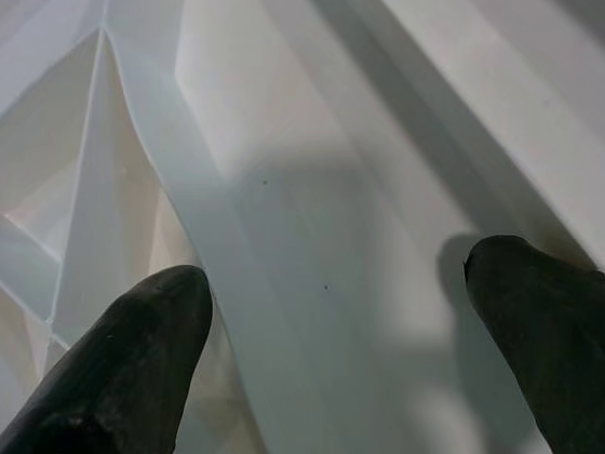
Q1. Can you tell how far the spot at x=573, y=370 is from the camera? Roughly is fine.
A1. 7 centimetres

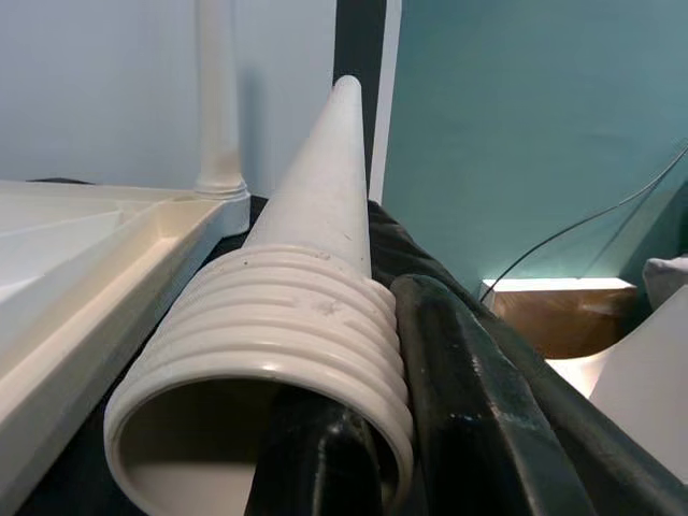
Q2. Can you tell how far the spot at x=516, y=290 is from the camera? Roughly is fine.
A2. 85 centimetres

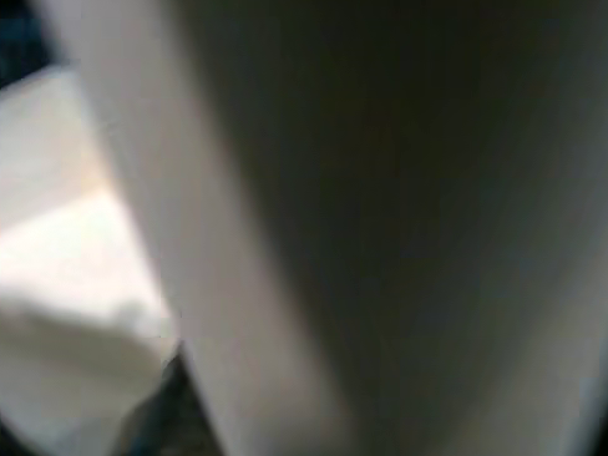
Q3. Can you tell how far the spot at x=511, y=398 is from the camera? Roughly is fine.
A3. 6 centimetres

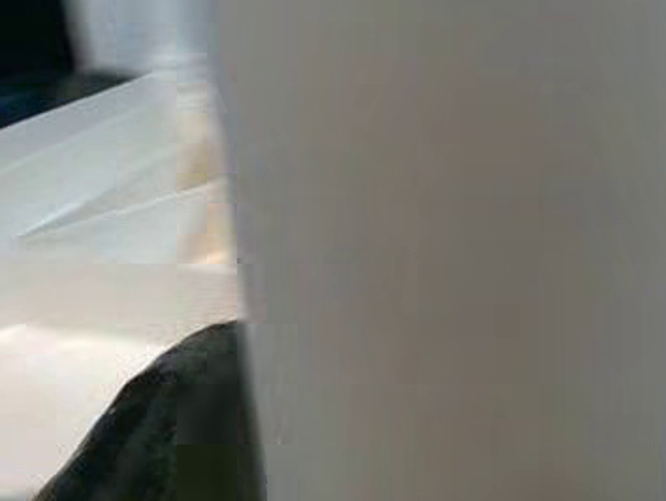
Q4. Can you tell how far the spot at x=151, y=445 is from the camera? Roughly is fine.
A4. 7 centimetres

